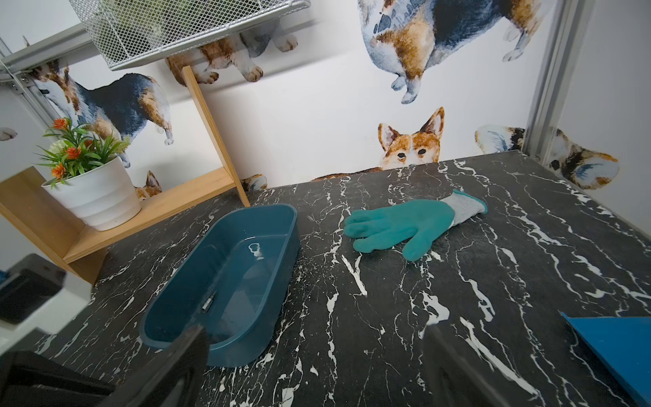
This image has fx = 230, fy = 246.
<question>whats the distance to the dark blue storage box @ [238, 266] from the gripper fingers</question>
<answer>34.9 cm.</answer>
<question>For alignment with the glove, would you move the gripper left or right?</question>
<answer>Right.</answer>
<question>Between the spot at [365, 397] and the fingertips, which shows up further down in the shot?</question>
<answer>The spot at [365, 397].</answer>
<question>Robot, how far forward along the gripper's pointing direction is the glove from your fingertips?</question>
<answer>26.1 cm.</answer>
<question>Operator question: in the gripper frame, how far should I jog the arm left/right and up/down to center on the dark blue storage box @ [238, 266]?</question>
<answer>14.2 cm left, then 18.6 cm down.</answer>
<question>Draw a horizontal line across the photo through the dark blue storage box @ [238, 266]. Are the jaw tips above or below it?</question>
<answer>Below.</answer>
